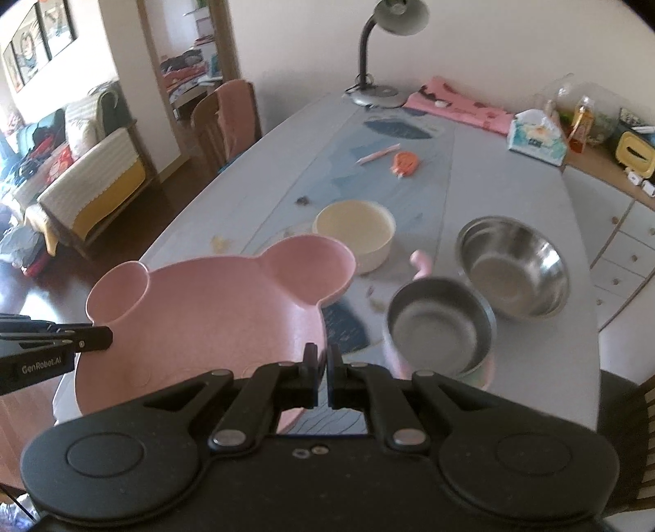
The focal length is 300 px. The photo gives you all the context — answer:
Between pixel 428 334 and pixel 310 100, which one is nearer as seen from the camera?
pixel 428 334

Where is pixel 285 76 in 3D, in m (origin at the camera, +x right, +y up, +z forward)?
(-0.153, 0.862, 1.087)

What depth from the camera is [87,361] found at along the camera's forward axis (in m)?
0.162

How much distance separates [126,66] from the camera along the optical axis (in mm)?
1323

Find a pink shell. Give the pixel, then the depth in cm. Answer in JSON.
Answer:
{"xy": [211, 321], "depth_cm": 19.9}

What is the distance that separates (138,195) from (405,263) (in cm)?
220.7

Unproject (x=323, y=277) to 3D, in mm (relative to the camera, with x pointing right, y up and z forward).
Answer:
(1, 1, 198)

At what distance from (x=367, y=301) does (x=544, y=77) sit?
1037 millimetres

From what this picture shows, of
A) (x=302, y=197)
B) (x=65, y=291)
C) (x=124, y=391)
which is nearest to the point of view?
(x=124, y=391)

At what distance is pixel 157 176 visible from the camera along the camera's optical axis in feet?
6.142

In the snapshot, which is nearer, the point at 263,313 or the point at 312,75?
the point at 263,313

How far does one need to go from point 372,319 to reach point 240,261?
23.1 cm

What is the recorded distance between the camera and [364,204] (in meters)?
0.445

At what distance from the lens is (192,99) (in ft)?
9.749

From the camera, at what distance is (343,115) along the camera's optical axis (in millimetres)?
787

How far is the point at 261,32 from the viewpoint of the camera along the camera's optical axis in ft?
3.084

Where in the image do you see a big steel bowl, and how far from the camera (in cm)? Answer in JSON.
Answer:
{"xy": [514, 273], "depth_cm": 41.2}

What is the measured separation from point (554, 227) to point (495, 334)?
374 mm

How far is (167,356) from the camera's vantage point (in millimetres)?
187
